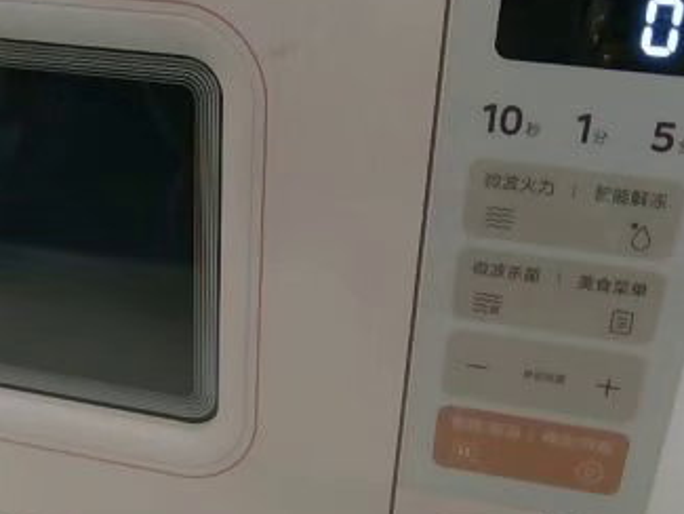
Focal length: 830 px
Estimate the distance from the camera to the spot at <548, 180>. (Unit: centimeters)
23.2 centimeters
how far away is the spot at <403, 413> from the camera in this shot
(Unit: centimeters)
26.5 centimeters
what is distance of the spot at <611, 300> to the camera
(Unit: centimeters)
23.9 centimeters
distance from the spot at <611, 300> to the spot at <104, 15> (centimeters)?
16.9 centimeters
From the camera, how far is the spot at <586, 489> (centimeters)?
26.0 centimeters
